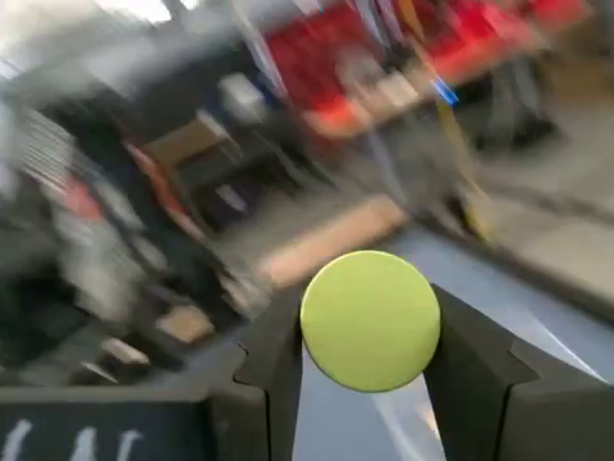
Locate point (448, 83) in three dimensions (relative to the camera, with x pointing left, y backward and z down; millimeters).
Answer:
(-844, -2444, -873)

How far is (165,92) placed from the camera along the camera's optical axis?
357.6 centimetres

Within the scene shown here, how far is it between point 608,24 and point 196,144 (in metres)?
3.204

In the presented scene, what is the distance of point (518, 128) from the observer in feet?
9.090

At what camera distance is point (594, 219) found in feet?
6.210

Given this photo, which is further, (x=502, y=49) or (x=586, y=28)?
(x=586, y=28)

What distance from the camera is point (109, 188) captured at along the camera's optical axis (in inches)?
22.22

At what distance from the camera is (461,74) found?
243.0 centimetres

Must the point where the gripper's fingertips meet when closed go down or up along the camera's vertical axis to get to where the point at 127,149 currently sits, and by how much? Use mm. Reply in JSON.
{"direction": "up", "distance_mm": 130}

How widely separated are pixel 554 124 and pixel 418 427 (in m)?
2.939

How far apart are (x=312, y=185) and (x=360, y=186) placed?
521mm

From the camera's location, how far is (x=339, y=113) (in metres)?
2.616

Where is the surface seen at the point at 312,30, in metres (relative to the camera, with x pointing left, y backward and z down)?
(-0.053, -3.597, -1.745)

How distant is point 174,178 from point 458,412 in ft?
12.467

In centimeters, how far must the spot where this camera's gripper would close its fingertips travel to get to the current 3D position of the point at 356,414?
36.5

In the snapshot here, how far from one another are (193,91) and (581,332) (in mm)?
3692

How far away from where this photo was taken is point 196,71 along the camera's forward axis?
3.589m

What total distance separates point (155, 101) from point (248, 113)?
31.40 inches

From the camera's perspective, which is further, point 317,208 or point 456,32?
point 317,208

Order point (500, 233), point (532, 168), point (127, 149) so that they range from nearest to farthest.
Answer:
point (127, 149) → point (500, 233) → point (532, 168)

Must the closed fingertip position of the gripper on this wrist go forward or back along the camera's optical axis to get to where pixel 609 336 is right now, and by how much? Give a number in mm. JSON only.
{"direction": "forward", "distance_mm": 262}

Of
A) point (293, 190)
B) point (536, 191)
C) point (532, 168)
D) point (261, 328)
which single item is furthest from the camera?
point (293, 190)

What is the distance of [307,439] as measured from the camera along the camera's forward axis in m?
0.427

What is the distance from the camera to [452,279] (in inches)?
22.00

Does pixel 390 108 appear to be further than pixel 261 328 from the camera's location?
Yes

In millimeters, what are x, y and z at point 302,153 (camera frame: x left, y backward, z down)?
(39, -3944, -736)

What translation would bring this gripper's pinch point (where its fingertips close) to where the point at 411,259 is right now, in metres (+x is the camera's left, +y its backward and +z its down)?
(-0.154, -0.548, 0.027)
